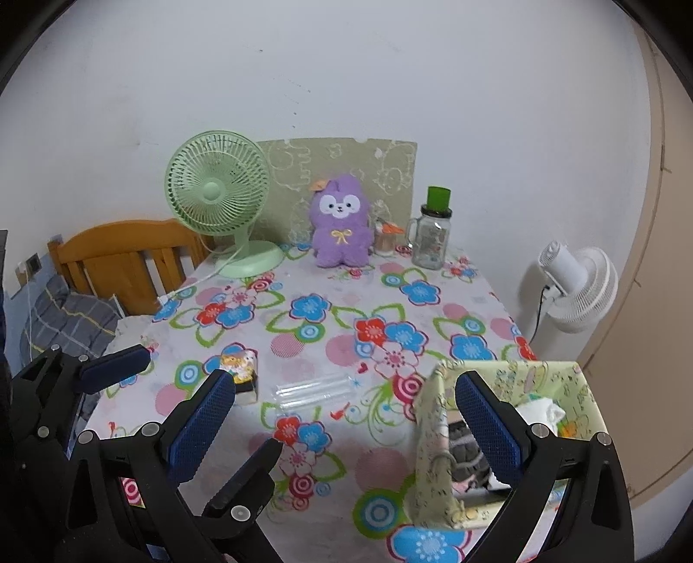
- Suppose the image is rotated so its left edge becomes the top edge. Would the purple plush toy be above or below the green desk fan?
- Below.
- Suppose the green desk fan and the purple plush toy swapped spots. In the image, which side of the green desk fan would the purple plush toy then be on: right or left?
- Left.
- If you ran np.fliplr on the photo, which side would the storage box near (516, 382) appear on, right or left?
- Left.
